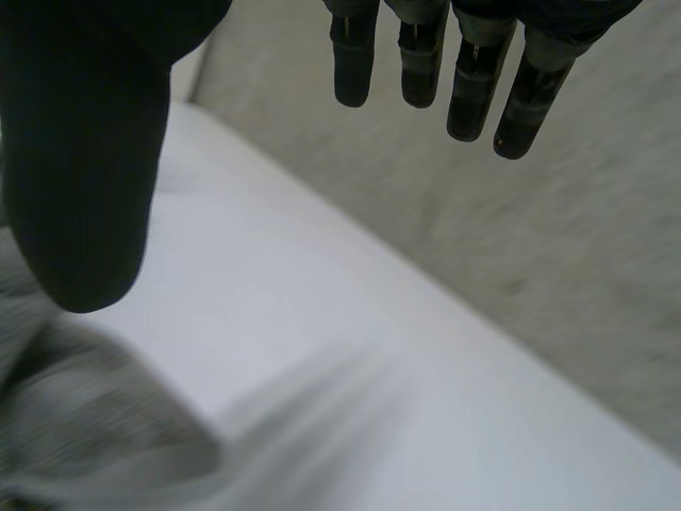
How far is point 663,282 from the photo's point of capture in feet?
1.812

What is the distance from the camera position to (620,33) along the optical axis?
21.08 inches

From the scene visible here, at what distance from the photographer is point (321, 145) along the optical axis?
0.795 metres

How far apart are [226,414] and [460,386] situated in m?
0.292

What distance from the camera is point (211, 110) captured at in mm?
926

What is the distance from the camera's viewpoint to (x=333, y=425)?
41.6 cm

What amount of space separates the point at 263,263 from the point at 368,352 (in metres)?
0.186

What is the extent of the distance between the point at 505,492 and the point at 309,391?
226 millimetres

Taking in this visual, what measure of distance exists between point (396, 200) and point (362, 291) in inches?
7.99

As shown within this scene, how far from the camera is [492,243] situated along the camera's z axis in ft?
2.166

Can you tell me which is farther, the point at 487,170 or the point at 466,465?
the point at 487,170

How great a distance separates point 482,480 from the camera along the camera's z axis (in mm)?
425

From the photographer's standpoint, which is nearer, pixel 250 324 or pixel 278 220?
pixel 250 324

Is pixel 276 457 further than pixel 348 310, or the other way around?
pixel 348 310

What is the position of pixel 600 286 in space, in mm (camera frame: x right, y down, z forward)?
(375, 50, 592)

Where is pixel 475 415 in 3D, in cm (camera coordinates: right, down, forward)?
(16.4, 19.5, 49.6)

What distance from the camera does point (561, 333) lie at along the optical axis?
0.628 meters
